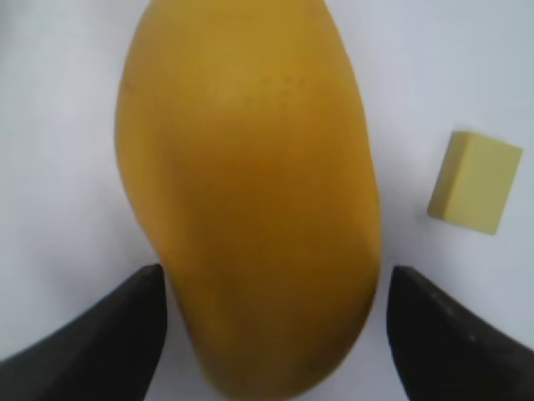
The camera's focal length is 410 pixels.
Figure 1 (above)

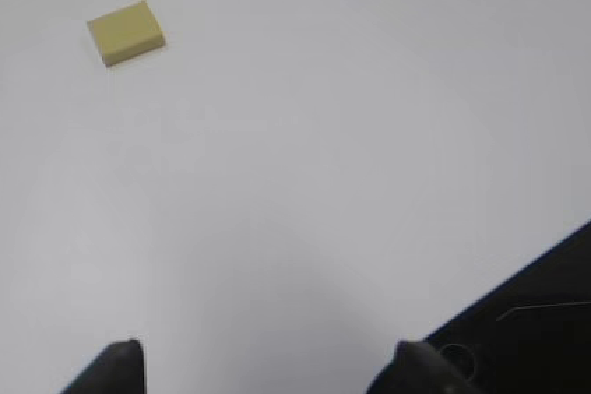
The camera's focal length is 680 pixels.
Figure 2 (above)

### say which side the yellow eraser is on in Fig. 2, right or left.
left

